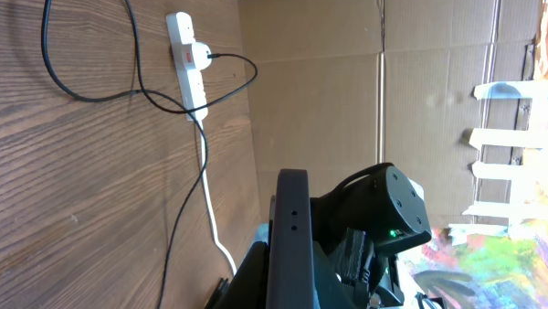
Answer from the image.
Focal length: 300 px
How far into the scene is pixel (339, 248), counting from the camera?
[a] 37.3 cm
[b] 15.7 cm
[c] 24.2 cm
[c]

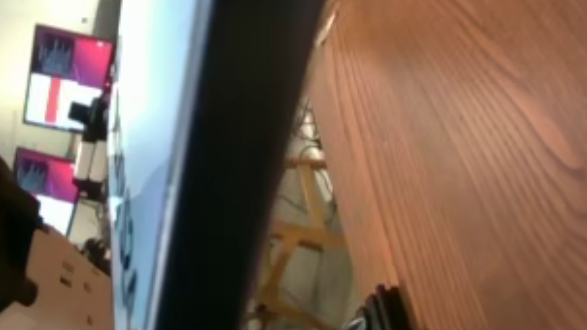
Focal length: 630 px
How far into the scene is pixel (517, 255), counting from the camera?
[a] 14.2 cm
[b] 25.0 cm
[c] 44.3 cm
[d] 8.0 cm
[c]

